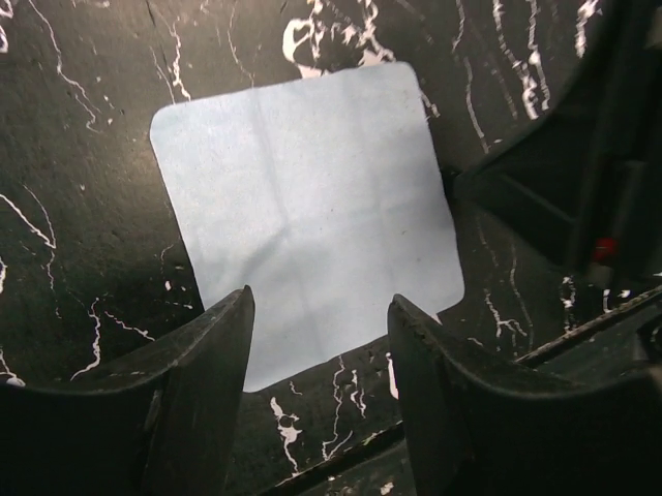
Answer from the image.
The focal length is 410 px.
the depth at the point at (504, 382)? Reply in plain English.
Answer:
The depth of the point at (504, 382) is 7.0 cm.
the depth at the point at (449, 371)? Reply in plain English.
Answer:
The depth of the point at (449, 371) is 7.9 cm.
the depth at the point at (395, 88)? Reply in plain English.
Answer:
The depth of the point at (395, 88) is 21.0 cm.
the depth at the point at (480, 37)? Reply in plain English.
Answer:
The depth of the point at (480, 37) is 22.6 cm.
the depth at the point at (389, 207)? Reply in plain English.
Answer:
The depth of the point at (389, 207) is 21.3 cm.
